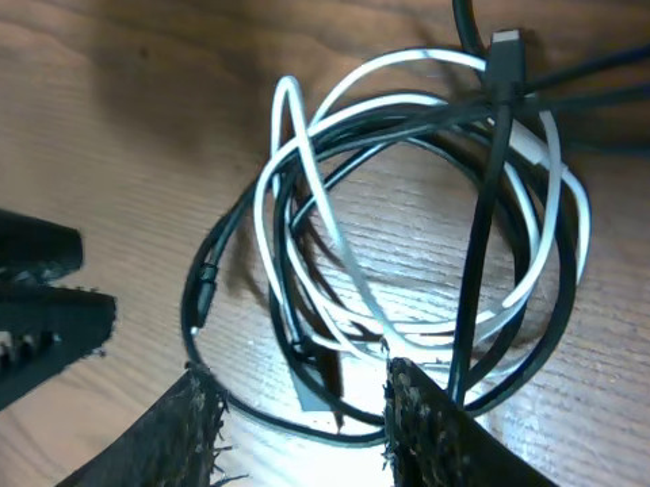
What's the distance from my viewpoint to the spot at pixel [473, 292]?
Approximately 14.1 cm
Of the spot at pixel [337, 77] and the spot at pixel [509, 65], which one is farther from the camera?
The spot at pixel [337, 77]
Looking at this photo, what's the depth of the spot at pixel [123, 203]?
Approximately 21.5 cm
Camera-to-spot at pixel [99, 29] range?
Approximately 20.4 cm
What's the range from the camera to the spot at pixel [50, 305]?
Approximately 10.4 cm
How far is the spot at pixel [473, 292] away from the spot at pixel [99, 29]?
Approximately 20.6 cm
Give me the range from the camera to the spot at pixel [444, 88].
Approximately 15.1 cm
